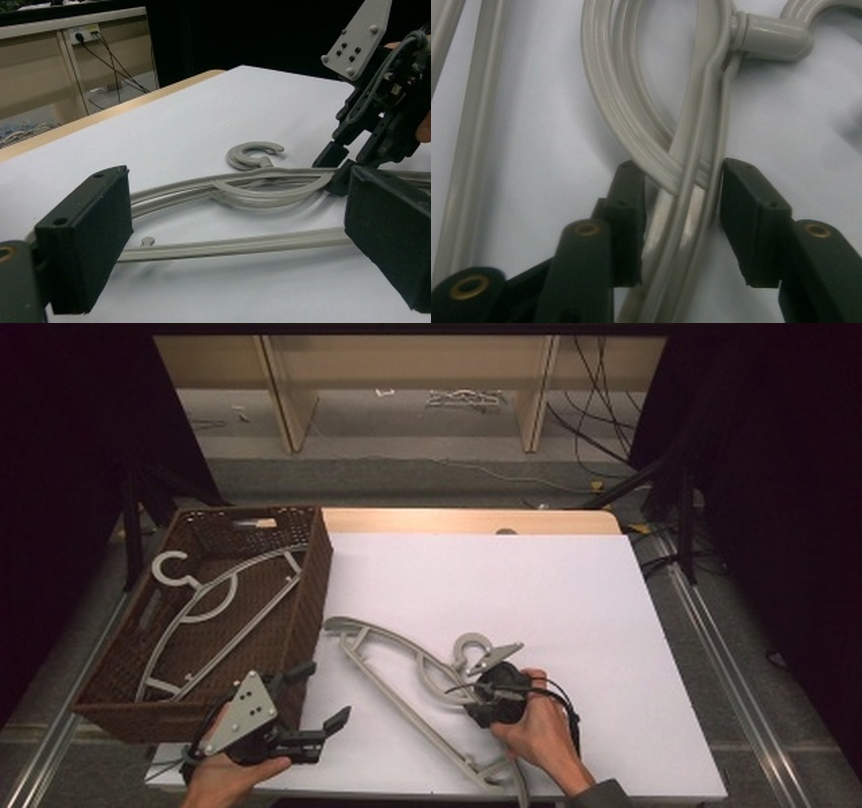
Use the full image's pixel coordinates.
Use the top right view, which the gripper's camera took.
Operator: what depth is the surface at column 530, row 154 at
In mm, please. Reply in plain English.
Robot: Along the camera's viewing axis, the surface at column 530, row 154 is 121 millimetres out.
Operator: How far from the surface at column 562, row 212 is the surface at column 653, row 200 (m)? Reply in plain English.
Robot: As the crow flies, the surface at column 653, row 200 to the surface at column 562, row 212 is 0.041 metres.
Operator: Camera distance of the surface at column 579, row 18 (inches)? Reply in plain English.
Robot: Seen from the camera, the surface at column 579, row 18 lies at a depth of 5.3 inches.
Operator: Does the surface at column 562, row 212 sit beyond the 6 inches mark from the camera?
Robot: No
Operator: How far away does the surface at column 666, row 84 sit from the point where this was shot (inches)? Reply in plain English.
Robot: The distance from the camera to the surface at column 666, row 84 is 4.9 inches.
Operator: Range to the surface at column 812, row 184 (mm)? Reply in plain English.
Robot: The camera sees the surface at column 812, row 184 at a depth of 111 millimetres.
